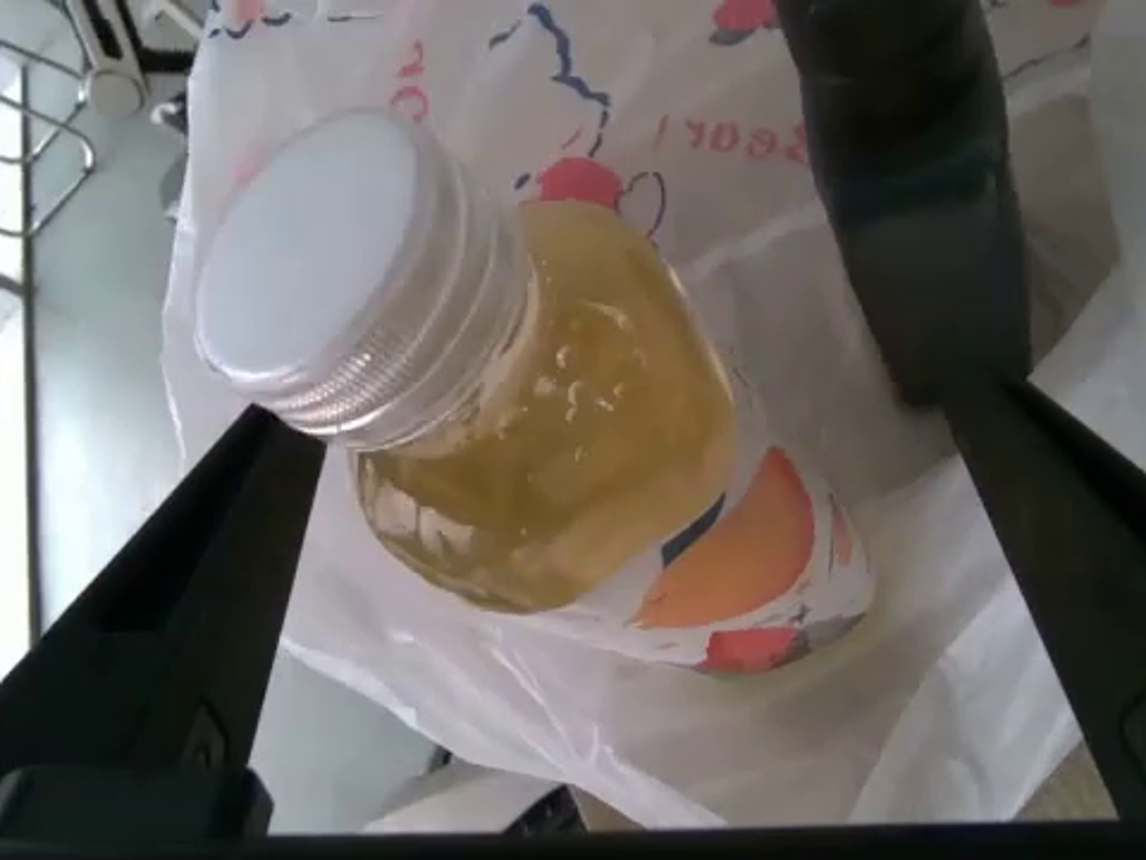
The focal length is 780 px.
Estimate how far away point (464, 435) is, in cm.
10.1
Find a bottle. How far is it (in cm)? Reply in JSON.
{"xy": [457, 330], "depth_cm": 9.0}
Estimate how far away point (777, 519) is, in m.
0.142
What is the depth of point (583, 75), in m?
0.253
